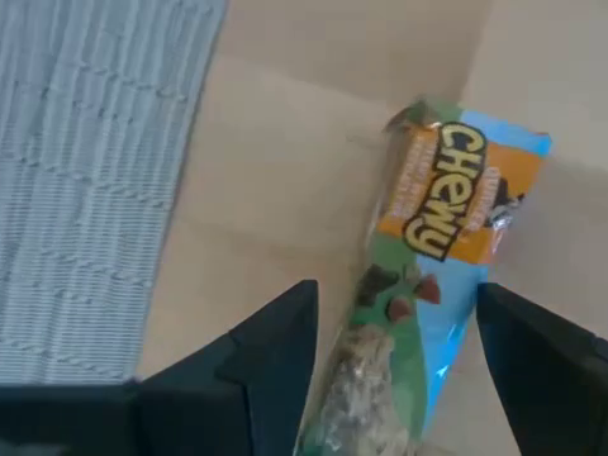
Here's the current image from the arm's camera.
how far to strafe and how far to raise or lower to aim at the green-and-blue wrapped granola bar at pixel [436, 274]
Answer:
0.7 cm right / 0.9 cm up
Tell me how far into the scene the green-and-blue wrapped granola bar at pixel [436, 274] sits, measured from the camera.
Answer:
10.4 cm
